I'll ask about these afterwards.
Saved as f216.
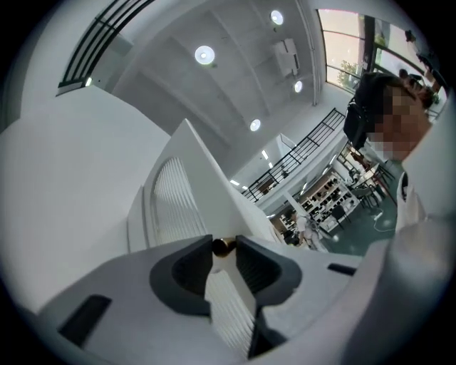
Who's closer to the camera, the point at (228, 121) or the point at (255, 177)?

point at (228, 121)

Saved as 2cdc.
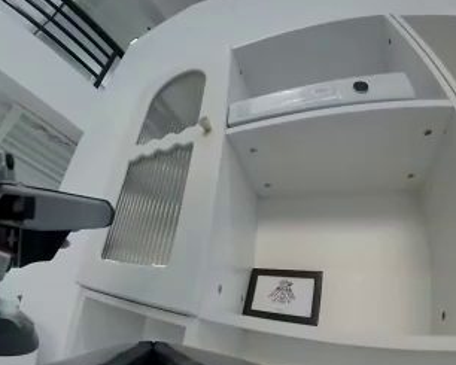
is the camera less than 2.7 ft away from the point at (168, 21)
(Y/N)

N.

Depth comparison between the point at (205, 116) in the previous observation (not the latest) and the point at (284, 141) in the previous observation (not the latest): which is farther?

point at (284, 141) in the previous observation (not the latest)

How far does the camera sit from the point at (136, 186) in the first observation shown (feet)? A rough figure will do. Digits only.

2

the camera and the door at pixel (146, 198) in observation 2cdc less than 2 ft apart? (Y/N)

Y.

